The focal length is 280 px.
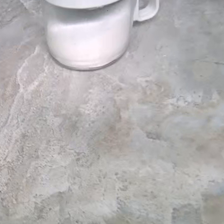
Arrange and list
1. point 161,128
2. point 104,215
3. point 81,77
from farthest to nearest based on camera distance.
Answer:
point 81,77, point 161,128, point 104,215

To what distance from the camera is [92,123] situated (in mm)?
243

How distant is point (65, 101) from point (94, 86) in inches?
1.21

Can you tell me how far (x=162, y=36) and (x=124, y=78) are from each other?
7.2 cm

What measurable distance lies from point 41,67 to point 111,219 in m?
0.17

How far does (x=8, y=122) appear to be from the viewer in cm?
23.8

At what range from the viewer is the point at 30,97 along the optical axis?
261mm

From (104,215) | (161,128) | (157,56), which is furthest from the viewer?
(157,56)

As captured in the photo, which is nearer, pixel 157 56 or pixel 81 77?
pixel 81 77

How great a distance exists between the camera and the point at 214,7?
36.4cm

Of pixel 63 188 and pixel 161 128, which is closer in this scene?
pixel 63 188

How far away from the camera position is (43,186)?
19.8 cm

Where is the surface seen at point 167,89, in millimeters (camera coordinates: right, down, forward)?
(44, -16, 273)

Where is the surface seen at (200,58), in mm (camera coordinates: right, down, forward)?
(76, -43, 304)

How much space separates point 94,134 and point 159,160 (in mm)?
52

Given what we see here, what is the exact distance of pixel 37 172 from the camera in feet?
0.67

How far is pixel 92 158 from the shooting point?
0.22 metres

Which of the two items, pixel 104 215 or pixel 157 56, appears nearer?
pixel 104 215

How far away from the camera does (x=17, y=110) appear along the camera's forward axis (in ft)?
0.81

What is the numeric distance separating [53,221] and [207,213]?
3.85 inches

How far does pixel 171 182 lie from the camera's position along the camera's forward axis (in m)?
0.21

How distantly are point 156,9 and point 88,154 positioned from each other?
171 mm

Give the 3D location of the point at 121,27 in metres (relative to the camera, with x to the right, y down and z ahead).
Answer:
(0.004, -0.069, 0.278)
